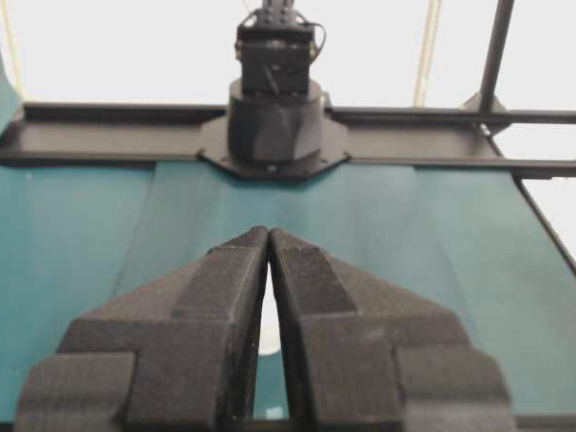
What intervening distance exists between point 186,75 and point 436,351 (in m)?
1.00

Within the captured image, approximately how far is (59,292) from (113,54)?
57.6 centimetres

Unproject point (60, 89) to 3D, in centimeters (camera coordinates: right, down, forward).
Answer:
(-39.2, -21.7, 104.5)

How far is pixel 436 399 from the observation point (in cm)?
7.9

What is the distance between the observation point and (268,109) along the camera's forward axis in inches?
28.55

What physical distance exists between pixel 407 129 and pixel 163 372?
0.85 m

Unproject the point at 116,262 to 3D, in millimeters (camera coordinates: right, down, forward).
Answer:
(-169, 45, 600)

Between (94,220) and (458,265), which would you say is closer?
(458,265)

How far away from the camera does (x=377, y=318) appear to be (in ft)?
0.32

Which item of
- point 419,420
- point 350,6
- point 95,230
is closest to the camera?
point 419,420

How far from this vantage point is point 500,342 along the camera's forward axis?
51.4 cm

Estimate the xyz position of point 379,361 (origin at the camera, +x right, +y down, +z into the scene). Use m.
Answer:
(0.013, 0.021, 0.088)

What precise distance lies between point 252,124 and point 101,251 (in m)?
0.24

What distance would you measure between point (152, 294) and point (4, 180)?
711 millimetres

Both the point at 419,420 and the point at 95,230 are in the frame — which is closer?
the point at 419,420

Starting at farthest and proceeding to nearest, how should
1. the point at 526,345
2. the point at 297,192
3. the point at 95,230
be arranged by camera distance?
the point at 297,192 > the point at 95,230 > the point at 526,345

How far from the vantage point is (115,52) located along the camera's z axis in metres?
1.01

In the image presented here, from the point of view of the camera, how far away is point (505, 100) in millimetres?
1052

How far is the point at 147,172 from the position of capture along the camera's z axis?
76.6 cm

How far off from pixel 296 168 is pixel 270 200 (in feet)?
0.23

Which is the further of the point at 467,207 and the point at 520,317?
the point at 467,207

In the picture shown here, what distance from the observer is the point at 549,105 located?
3.434 ft

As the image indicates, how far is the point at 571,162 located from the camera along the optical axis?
31.58 inches
